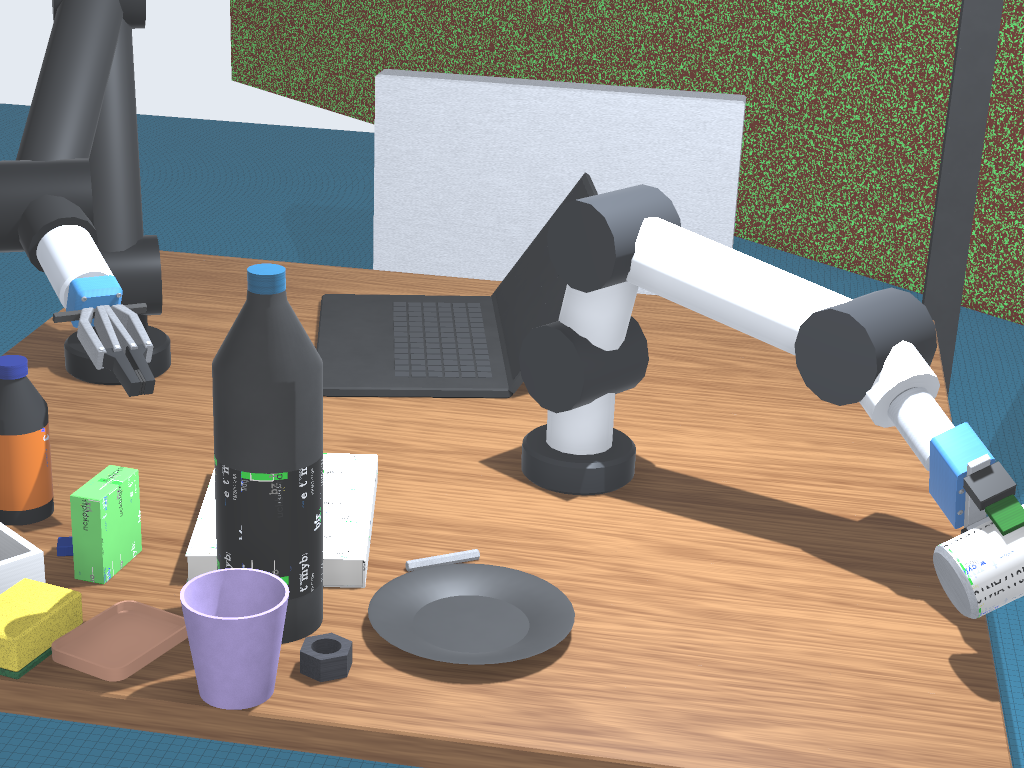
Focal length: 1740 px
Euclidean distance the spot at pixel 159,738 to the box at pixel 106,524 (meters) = 1.08
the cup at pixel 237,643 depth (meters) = 1.31
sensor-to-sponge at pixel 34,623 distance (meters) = 1.38
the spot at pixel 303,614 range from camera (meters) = 1.44
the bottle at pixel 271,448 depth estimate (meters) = 1.37
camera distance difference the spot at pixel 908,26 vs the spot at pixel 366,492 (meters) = 2.78
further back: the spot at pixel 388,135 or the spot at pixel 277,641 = spot at pixel 388,135
